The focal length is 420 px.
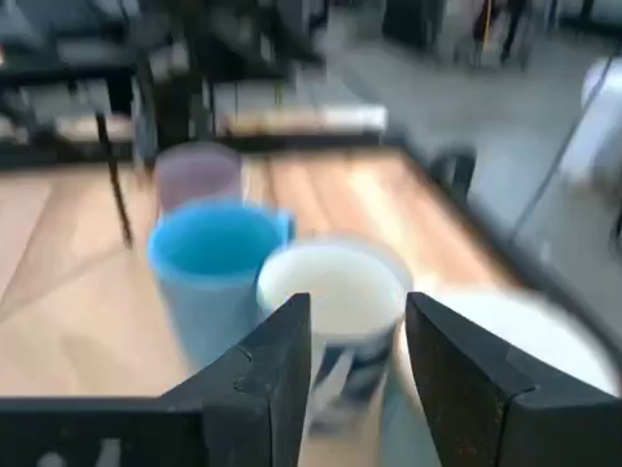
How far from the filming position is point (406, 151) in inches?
29.07

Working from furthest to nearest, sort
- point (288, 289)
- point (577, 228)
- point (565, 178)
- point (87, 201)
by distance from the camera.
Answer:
point (565, 178) → point (577, 228) → point (87, 201) → point (288, 289)

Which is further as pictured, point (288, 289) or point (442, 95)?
point (442, 95)

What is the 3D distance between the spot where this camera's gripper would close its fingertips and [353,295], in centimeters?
11.8

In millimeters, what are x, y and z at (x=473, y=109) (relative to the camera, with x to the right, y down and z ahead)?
(1264, -961, 3210)

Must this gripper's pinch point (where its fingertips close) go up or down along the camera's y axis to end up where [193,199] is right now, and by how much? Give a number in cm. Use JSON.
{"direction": "up", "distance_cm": 5.4}

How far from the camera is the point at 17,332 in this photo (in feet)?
1.071

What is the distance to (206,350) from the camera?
284 millimetres

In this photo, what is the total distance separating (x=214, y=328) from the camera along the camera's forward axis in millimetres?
268

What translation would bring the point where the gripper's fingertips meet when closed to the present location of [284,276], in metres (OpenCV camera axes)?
(-0.029, 0.005, 0.129)

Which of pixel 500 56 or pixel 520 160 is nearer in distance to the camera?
pixel 520 160

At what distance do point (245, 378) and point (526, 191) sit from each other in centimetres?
251.6

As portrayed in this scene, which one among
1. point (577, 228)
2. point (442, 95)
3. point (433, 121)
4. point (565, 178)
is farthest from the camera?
point (442, 95)

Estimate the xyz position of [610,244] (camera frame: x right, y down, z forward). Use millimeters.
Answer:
(1448, 53, 1960)

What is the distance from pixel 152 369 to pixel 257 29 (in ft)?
0.946

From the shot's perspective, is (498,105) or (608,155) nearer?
(608,155)

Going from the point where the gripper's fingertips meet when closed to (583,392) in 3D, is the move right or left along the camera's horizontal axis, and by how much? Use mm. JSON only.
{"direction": "right", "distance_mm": 24}

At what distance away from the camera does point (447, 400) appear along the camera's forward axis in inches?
3.07

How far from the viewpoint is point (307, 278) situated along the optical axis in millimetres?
239

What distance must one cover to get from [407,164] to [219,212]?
1.607ft

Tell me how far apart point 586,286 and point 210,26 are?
187.0 cm

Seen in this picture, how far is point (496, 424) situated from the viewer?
60 mm

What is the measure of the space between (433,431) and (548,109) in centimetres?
391.5

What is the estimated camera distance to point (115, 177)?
1.299 feet

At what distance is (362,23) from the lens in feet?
14.605

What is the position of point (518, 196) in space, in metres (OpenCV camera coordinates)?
(1.120, -0.199, 2.213)

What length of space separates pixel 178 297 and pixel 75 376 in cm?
11.4
